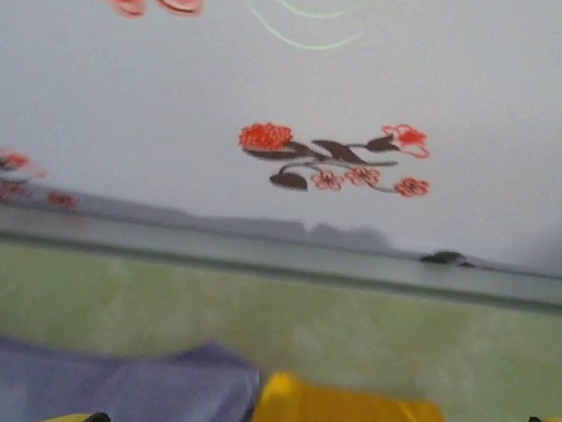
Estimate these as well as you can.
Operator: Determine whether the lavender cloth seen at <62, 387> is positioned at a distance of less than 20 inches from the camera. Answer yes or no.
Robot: Yes
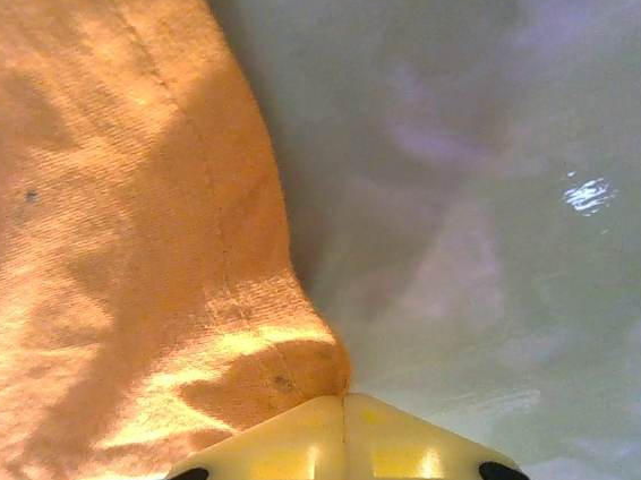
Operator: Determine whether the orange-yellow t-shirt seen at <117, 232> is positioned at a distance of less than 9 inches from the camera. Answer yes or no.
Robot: Yes
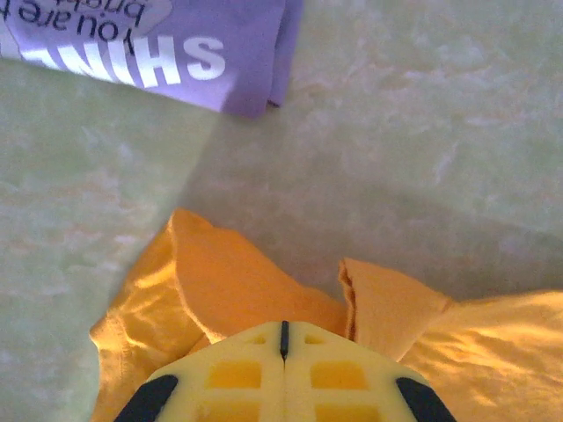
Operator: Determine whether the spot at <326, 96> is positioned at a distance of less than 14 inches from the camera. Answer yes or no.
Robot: Yes
